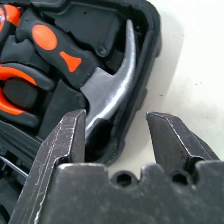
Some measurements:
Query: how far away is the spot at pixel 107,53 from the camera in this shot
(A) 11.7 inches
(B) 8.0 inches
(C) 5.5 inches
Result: (C)
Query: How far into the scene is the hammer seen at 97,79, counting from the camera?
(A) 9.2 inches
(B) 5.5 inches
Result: (B)
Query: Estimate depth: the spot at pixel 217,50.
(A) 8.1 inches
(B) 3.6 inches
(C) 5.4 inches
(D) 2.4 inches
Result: (C)
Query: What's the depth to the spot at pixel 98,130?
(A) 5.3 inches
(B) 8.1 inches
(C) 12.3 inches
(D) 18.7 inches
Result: (A)
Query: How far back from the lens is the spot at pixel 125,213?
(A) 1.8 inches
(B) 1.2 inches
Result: (A)
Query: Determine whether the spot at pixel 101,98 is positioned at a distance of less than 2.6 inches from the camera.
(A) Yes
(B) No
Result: (B)
